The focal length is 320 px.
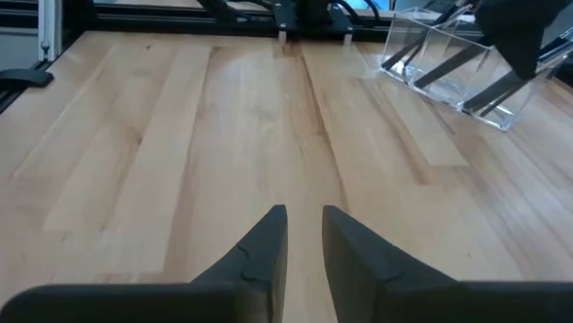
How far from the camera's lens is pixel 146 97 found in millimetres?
352

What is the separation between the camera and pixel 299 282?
0.681 ft

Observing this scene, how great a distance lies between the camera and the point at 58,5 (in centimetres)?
41.2

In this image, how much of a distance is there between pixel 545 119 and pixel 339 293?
436 mm

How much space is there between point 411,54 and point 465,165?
17.0cm

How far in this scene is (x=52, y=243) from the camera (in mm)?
210

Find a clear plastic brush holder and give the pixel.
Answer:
(454, 71)

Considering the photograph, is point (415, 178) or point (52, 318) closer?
point (52, 318)

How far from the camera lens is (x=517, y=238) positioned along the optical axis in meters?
0.25

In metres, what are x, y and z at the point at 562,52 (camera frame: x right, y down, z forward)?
(0.243, -0.096, 0.287)

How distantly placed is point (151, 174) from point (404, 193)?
0.22 m

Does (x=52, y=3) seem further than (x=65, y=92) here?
Yes

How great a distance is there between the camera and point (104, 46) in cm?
44.2

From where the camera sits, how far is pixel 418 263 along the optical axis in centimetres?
6.8

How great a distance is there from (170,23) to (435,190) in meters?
0.44

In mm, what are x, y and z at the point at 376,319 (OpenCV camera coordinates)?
(19, 33, 67)

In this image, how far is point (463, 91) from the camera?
377 millimetres

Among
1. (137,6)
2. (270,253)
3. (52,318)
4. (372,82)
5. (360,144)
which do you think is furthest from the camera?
(137,6)
